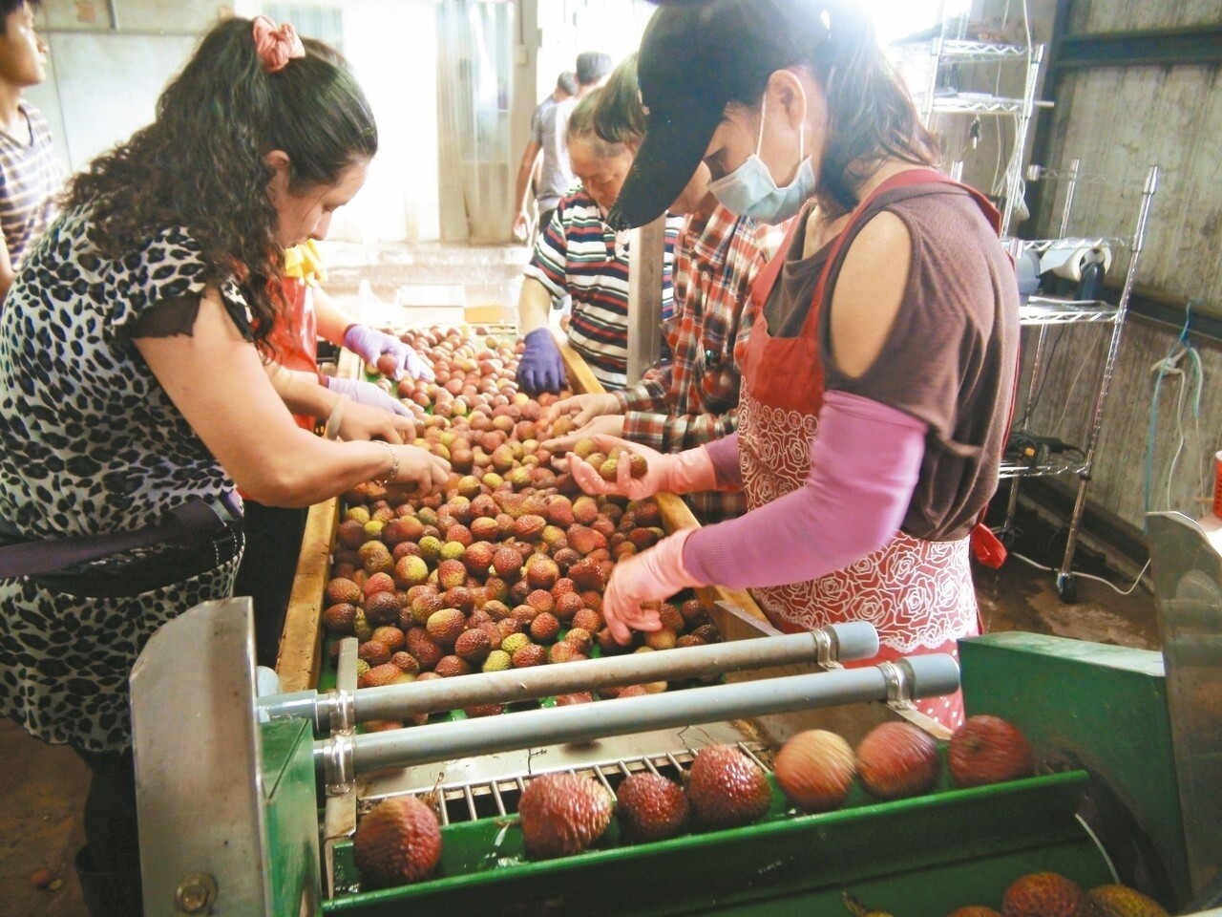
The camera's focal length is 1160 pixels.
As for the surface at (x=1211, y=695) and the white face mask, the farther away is the white face mask.
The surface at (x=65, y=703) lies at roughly 135.1 centimeters from the camera.
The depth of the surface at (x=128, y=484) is 128.9 centimeters.
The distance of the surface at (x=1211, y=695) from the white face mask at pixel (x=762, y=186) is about 63.8 centimeters.
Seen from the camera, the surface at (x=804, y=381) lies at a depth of 119.6 centimeters.
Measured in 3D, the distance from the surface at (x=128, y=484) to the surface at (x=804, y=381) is 74.9 centimeters.
